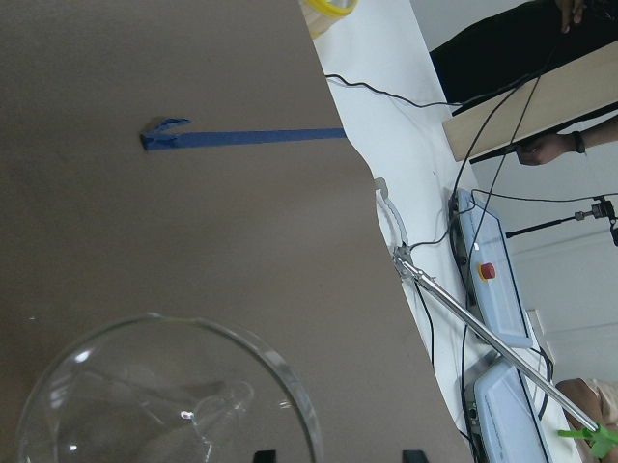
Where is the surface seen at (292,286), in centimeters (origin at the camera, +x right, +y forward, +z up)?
(-1.3, 33.9, -4.1)

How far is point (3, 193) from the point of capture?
0.209m

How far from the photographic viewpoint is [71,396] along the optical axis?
20.6cm

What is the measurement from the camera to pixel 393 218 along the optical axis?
2.198 feet

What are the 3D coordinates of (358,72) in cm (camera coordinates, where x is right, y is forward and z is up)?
(7.7, 69.3, 24.9)

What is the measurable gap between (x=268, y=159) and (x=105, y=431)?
0.744 feet

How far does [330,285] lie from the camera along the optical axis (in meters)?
0.379

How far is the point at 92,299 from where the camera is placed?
0.225 m

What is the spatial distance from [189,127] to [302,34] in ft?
0.756

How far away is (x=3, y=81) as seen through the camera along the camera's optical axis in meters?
0.223

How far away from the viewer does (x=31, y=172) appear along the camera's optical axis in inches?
8.69

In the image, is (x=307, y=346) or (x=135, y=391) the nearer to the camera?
(x=135, y=391)

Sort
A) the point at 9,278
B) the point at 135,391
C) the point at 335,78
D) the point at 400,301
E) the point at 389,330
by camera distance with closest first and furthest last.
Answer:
the point at 9,278 → the point at 135,391 → the point at 389,330 → the point at 400,301 → the point at 335,78

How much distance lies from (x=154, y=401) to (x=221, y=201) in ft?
0.444

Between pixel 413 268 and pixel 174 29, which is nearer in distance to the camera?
pixel 174 29

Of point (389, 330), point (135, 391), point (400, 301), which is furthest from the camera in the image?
point (400, 301)

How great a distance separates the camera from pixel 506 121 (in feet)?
2.874

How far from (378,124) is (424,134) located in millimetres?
168

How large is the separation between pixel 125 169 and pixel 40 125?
0.154 feet

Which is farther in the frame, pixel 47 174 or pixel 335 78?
pixel 335 78

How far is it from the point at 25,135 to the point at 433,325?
23.38 inches

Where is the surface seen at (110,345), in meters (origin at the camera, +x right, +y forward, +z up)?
(-0.099, 0.223, -0.056)

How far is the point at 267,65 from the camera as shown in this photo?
0.402m
